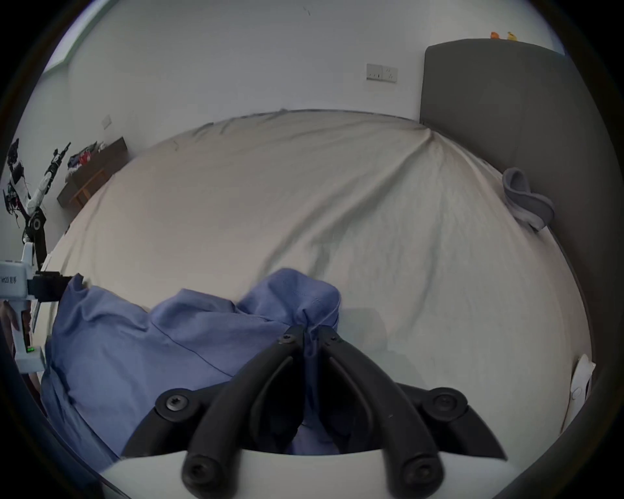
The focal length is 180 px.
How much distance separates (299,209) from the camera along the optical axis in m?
0.226

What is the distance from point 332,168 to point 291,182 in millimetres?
84

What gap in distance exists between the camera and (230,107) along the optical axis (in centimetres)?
82.3

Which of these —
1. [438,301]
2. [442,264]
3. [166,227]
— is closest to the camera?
[438,301]

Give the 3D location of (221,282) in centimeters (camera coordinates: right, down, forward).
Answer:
(-8.8, 3.1, 16.3)

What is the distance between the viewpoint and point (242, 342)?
0.380ft

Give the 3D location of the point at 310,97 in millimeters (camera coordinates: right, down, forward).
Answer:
(-10, -848, 800)

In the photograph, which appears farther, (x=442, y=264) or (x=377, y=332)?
(x=442, y=264)

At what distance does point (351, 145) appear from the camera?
0.388 metres

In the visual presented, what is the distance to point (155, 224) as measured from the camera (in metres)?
0.234

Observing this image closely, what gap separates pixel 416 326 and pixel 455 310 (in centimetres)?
4.7

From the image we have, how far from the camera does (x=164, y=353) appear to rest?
0.108 meters

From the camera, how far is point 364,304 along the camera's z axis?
14.4 cm

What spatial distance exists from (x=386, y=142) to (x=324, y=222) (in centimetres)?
37.0

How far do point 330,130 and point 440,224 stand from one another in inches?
17.72

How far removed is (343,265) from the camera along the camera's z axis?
0.556 feet

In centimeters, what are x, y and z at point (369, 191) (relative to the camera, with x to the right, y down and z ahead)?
(8.1, -8.2, 24.4)

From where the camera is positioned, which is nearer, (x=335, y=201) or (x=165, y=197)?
(x=335, y=201)

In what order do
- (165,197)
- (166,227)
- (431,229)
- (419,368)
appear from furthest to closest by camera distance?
(165,197) > (166,227) > (431,229) > (419,368)

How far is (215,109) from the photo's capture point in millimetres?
825

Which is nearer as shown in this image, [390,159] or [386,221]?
[386,221]

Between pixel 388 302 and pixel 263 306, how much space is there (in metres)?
0.102

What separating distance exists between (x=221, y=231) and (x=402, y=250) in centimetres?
21.0
